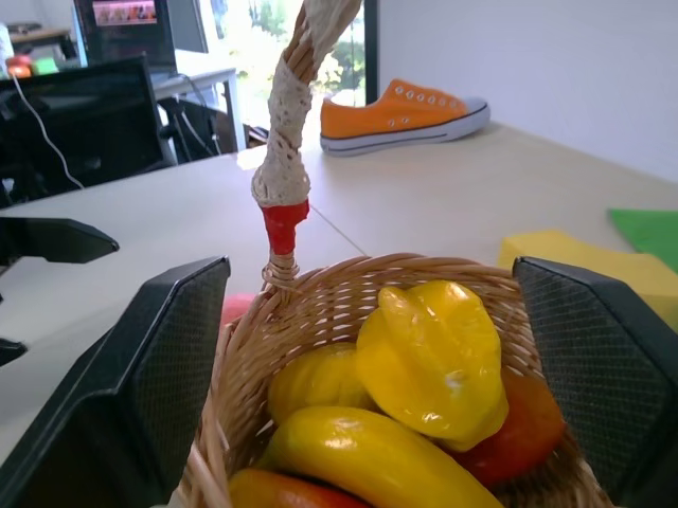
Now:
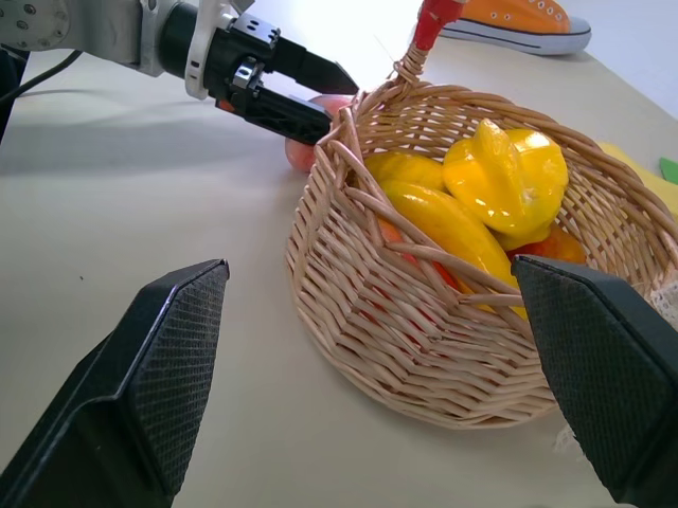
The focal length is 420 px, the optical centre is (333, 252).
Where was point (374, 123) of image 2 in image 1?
[267, 336]
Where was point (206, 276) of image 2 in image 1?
on the gripper
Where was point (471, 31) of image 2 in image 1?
[375, 142]
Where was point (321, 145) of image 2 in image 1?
hidden
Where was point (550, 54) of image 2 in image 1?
[460, 136]
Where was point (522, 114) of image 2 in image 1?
[433, 265]
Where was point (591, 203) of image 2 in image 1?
hidden
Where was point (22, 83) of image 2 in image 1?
out of view
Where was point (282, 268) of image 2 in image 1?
out of view
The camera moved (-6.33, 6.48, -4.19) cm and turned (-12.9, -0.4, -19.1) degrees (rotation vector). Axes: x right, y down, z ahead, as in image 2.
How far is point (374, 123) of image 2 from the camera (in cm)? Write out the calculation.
Match in image 1: (267, 336)
Lens distortion: small
With the camera's turn undone = (267, 336) rotated by (12.9, 0.4, 19.1) degrees = (263, 217)
Parallax in x = 263 - 374 = -111 px
Pixels from centre = 263 - 333 = -70 px
Depth = (focal length × move right - pixels from centre × move ahead) / parallax = (420 × (-6.33) - (-70) × (-4.19)) / (-111) = (-2658.6 - 293.3) / (-111) = -2951.9 / (-111) = 26.6 cm
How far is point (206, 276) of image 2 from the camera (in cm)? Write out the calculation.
Match in image 1: it moves with the camera, so can't triangulate
Estimated depth ≈ 8.6 cm
